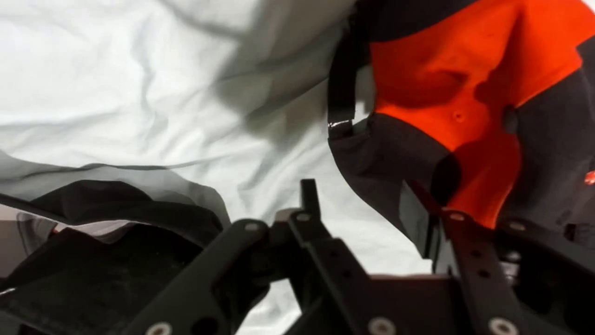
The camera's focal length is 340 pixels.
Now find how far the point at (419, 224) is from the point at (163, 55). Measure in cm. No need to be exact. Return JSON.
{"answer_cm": 21}

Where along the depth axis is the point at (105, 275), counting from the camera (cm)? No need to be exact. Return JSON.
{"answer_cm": 23}

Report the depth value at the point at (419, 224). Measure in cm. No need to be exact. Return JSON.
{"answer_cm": 15}

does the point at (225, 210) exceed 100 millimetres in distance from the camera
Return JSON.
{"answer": true}

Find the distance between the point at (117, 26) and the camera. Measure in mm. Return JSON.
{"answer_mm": 244}

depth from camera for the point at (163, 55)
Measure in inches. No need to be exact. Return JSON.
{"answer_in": 10}

